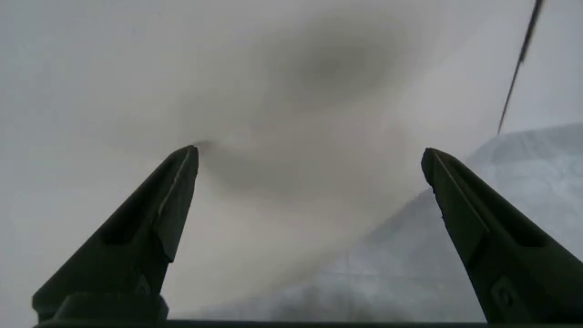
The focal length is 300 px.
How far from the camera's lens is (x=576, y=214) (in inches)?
16.46

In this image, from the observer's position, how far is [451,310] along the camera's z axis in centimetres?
47.9

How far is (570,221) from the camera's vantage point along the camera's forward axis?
16.53 inches

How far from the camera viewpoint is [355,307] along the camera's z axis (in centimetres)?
56.2

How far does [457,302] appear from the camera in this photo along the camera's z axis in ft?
1.563

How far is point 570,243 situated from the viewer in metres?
0.417
